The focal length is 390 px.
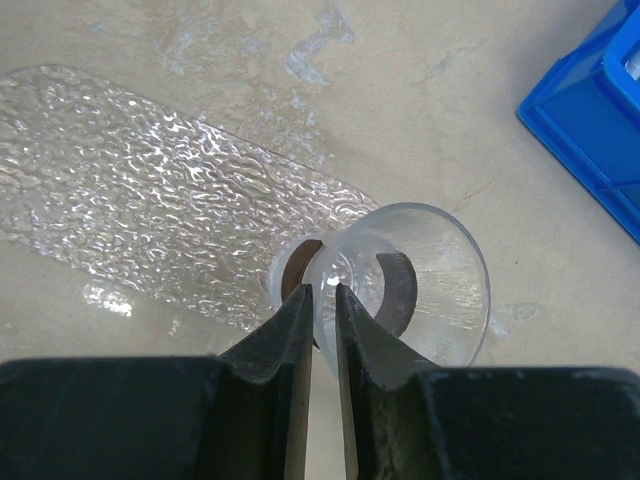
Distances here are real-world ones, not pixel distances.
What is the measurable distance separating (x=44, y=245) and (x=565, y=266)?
14.26 inches

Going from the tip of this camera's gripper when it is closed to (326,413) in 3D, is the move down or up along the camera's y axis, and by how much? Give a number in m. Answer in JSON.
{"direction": "down", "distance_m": 0.098}

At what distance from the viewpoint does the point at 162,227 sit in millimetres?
255

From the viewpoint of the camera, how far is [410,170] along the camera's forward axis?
0.28 metres

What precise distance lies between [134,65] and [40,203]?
0.11m

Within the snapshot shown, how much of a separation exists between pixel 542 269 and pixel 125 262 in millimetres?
294

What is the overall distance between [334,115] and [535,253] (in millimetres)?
179

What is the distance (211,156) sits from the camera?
0.848 ft

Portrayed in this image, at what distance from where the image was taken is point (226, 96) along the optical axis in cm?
25.9

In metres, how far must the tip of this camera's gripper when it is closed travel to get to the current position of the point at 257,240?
0.12

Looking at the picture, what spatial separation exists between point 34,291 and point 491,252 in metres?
0.31

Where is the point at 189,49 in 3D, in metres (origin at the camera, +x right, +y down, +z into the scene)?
(-0.091, -0.129, 0.256)

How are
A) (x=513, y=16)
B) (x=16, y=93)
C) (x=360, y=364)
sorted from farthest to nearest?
(x=513, y=16)
(x=16, y=93)
(x=360, y=364)

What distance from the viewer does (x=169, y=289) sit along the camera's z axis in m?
0.26

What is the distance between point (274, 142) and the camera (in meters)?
0.26

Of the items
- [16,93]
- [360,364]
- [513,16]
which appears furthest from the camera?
[513,16]

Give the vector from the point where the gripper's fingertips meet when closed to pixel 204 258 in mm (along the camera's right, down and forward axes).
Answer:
(-80, -10, 110)

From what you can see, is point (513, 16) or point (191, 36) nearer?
point (191, 36)

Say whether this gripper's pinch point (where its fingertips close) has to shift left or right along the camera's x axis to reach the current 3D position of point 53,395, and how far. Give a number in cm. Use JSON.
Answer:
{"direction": "left", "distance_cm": 2.1}

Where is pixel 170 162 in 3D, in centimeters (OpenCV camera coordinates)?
(-10.3, -5.4, 25.5)

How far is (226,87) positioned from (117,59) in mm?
70

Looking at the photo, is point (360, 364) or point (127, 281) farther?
point (127, 281)

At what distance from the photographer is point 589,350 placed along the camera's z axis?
0.30 m

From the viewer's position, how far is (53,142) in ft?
0.80

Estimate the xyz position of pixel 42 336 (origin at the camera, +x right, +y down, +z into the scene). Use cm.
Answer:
(-18.2, 5.7, 24.7)

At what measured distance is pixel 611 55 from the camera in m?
0.20
